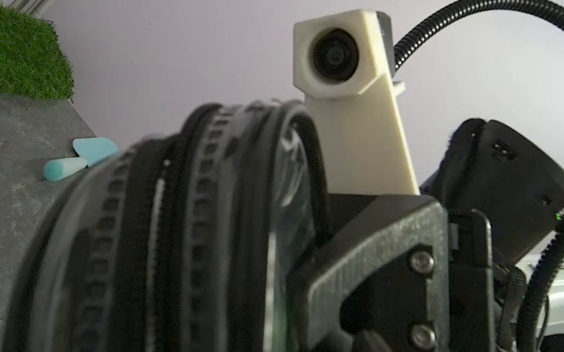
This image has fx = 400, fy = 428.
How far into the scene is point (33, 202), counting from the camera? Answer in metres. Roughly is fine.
Approx. 0.45 m
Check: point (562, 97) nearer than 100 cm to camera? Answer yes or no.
Yes
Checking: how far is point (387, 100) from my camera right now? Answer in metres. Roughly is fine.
Approx. 0.14 m
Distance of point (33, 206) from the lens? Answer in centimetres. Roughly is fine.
Approx. 44 cm
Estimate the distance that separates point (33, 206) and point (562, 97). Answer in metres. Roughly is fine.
Approx. 0.82 m
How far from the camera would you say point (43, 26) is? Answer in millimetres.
Approx. 628 mm
